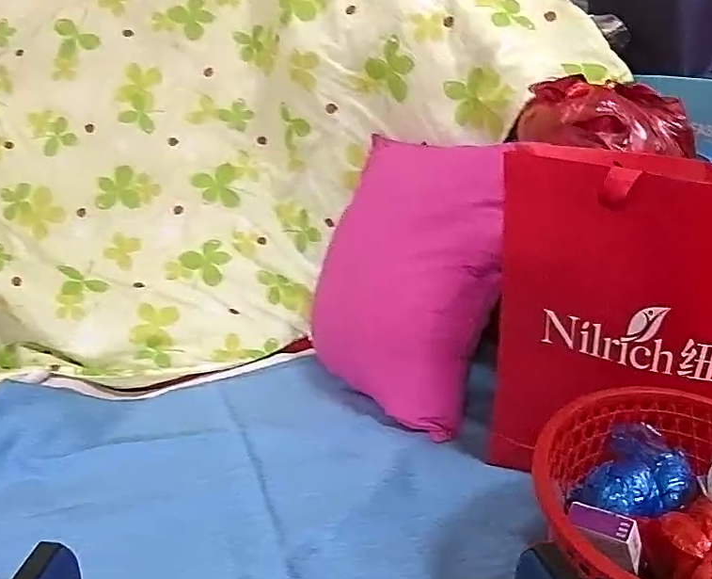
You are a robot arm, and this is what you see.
Prompt: Compute the depth of the spot at 360,103 in camera coordinates. (Unit: centimeters)
Response: 95.1

Prompt: the spot at 465,436 or the spot at 304,272 nearer to camera
Response: spot at 465,436

Prompt: Find the depth of the spot at 10,361. (Unit: centimeters)
Response: 101.8

Prompt: what depth is the spot at 15,226 at
(Unit: centimeters)
Response: 100.5

Prompt: Which object has the greater depth, the spot at 266,342 or the spot at 334,387?
Response: spot at 266,342

Prompt: How much is the distance from the spot at 10,361 to the spot at 334,387 in centimeters?
Response: 69.2

Prompt: What is the true 3D distance from the spot at 465,436 to the spot at 15,226 in centimeters?
Response: 92.6

